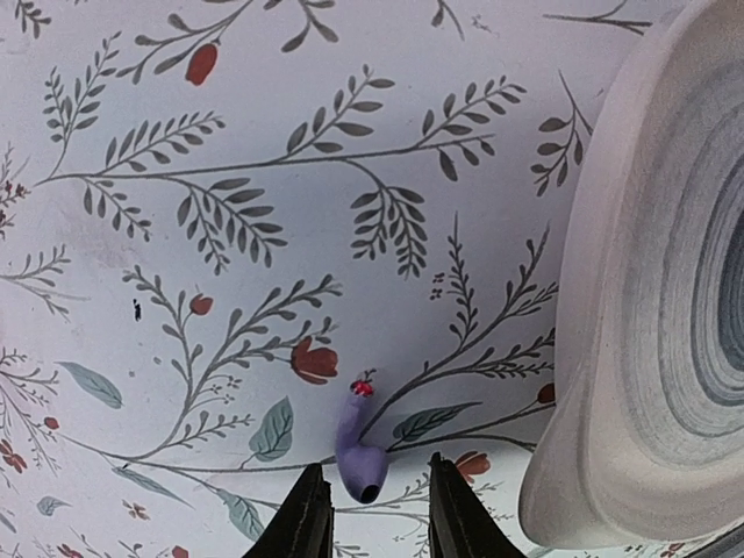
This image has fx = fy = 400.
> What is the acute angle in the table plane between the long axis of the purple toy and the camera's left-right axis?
around 82°
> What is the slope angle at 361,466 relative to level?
around 11°
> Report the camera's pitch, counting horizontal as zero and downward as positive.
around 77°
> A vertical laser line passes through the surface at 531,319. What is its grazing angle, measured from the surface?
around 90°
